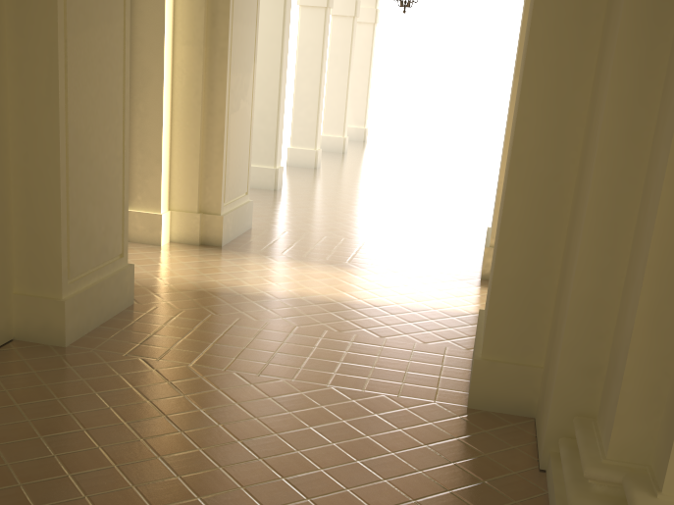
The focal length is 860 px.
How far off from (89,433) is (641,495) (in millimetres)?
3567

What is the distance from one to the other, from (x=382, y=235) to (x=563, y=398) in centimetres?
782

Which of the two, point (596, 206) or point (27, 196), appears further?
point (27, 196)

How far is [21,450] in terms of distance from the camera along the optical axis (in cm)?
547

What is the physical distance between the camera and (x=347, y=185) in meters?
18.3

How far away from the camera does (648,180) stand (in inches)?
200

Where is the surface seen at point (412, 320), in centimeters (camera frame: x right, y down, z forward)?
(80, 72, 914)

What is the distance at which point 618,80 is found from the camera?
5297 millimetres

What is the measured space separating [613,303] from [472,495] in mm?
1529

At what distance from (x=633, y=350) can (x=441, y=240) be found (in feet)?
28.3

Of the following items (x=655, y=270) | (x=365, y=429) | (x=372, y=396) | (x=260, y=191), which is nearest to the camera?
(x=655, y=270)

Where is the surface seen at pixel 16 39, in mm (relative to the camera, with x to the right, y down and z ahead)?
(-2562, -1689, 6985)

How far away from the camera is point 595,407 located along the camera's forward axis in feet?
18.7

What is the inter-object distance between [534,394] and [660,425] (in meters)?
1.89

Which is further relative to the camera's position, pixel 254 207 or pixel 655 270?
pixel 254 207

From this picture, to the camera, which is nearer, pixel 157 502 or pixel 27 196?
pixel 157 502

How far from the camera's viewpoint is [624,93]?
530 cm

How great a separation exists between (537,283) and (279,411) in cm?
220

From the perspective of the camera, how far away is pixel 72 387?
258 inches

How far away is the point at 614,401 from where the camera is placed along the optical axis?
502cm

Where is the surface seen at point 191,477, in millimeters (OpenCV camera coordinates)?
(-923, 1427, 5330)

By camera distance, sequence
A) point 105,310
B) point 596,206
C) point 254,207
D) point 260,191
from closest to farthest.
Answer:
point 596,206 → point 105,310 → point 254,207 → point 260,191

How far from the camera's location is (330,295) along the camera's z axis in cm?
981
